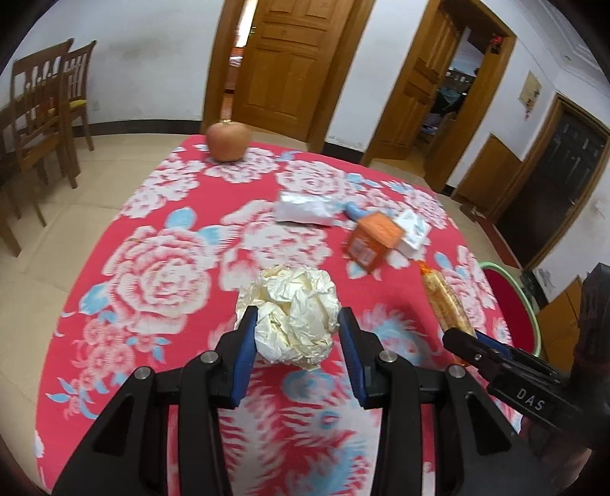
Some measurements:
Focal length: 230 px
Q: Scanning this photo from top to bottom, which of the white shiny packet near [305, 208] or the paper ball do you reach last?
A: The paper ball
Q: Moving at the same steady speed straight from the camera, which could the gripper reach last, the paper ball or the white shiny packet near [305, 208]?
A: The white shiny packet
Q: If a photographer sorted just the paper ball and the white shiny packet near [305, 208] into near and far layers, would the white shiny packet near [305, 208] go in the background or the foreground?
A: The background
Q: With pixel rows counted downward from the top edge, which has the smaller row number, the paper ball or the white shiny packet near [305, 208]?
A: The white shiny packet
